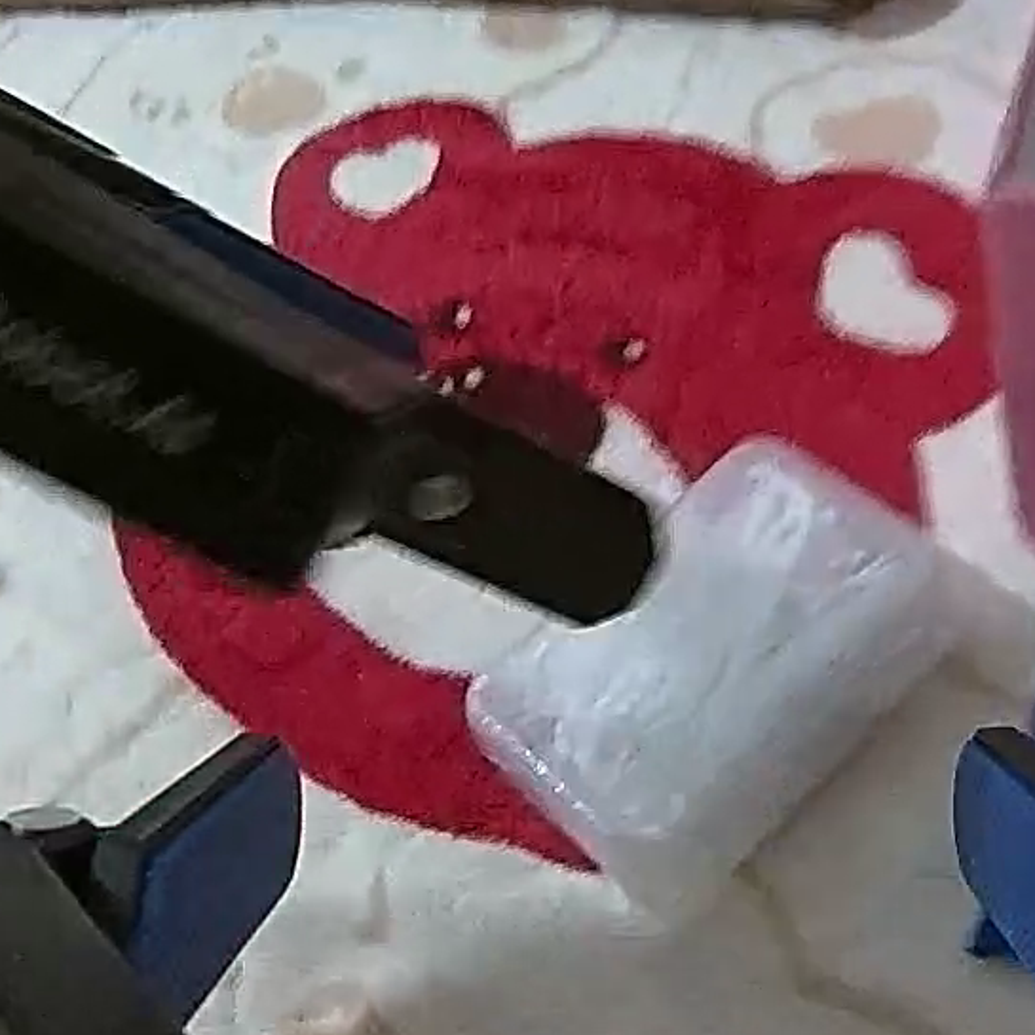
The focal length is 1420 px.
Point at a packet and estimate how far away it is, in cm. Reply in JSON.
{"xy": [733, 671], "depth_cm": 26.5}
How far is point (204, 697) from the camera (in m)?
0.310
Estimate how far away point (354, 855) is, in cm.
27.6
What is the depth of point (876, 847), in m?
0.257
